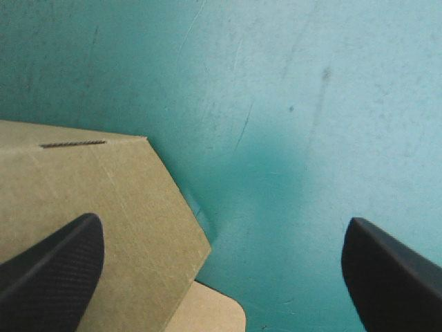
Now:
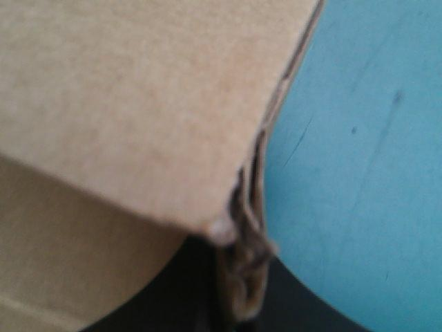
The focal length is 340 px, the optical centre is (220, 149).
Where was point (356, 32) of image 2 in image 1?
[279, 22]
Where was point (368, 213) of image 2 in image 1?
[315, 180]
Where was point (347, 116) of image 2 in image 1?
[283, 97]
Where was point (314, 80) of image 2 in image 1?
[250, 70]
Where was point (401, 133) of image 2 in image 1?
[334, 104]
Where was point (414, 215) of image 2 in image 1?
[358, 176]
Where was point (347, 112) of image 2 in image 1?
[283, 93]
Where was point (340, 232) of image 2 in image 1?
[293, 200]
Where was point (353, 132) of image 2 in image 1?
[290, 110]
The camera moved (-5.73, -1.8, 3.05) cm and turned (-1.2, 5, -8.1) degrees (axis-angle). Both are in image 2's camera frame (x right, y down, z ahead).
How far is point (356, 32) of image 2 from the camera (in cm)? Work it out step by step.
In image 1: (279, 22)
Lens distortion: small
With the camera's turn undone = (279, 22) rotated by (1.2, -5, 8.1) degrees = (267, 23)
Shift in x = 267 - 356 = -89 px
Pixels from centre = 267 - 220 = 47 px
Depth = (focal length * move right - pixels from centre * move ahead) / shift = (340 * (-5.73) - 47 * 3.05) / (-89) = (-1948.2 - 143.35) / (-89) = -2091.55 / (-89) = 23.5 cm
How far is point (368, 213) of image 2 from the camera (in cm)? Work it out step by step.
In image 1: (315, 180)
Lens distortion: small
With the camera's turn undone = (315, 180) rotated by (1.2, -5, 8.1) degrees = (279, 183)
Shift in x = 279 - 368 = -89 px
Pixels from centre = 279 - 220 = 59 px
Depth = (focal length * move right - pixels from centre * move ahead) / shift = (340 * (-5.73) - 59 * 3.05) / (-89) = (-1948.2 - 179.95) / (-89) = -2128.15 / (-89) = 23.9 cm
